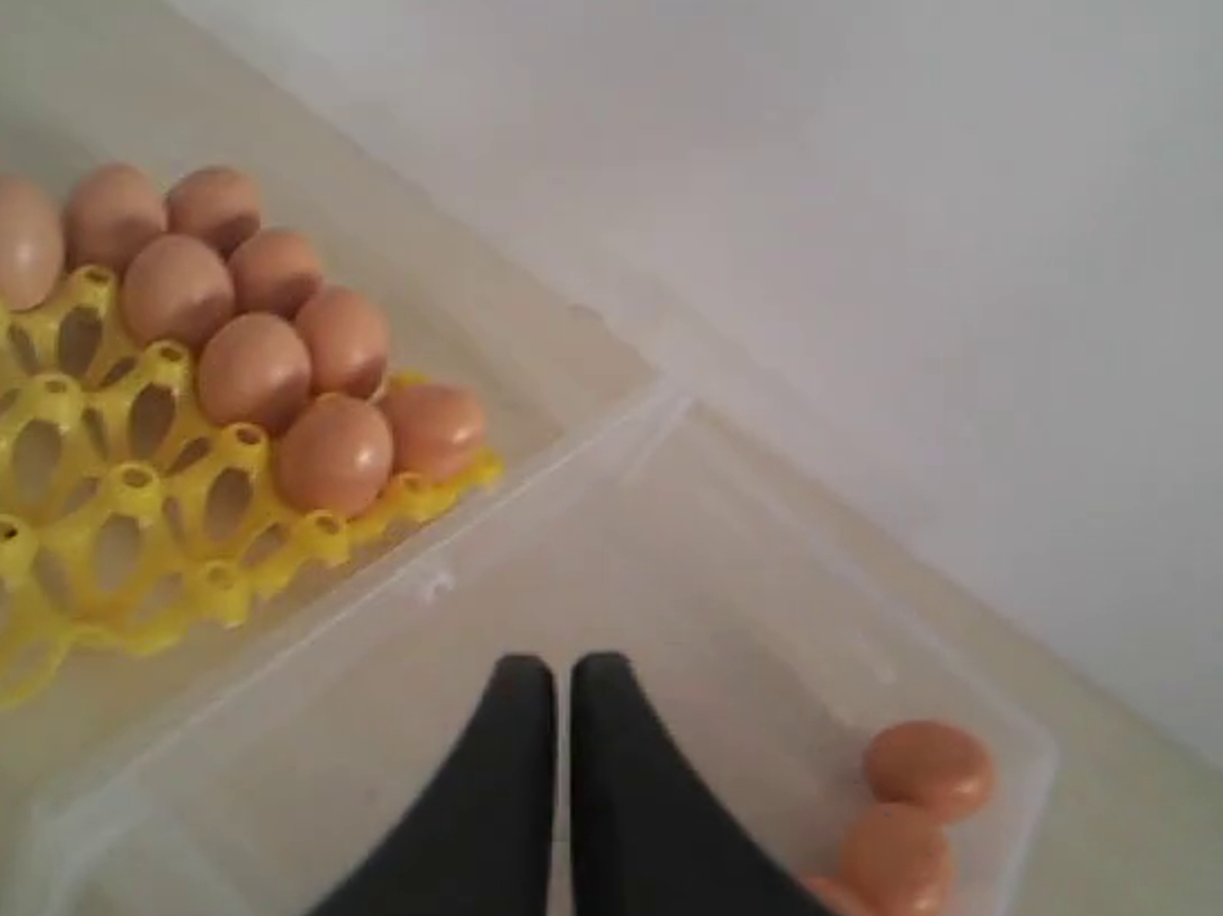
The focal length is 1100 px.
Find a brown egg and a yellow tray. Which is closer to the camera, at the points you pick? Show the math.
Brown egg: pixel (3, 241), depth ≈ 42.5 cm
Yellow tray: pixel (3, 528), depth ≈ 37.9 cm
Comparison: 37.9 < 42.5
Closer to the camera: yellow tray
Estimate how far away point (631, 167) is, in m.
0.625
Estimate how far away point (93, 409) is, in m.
0.421
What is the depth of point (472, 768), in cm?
9.2
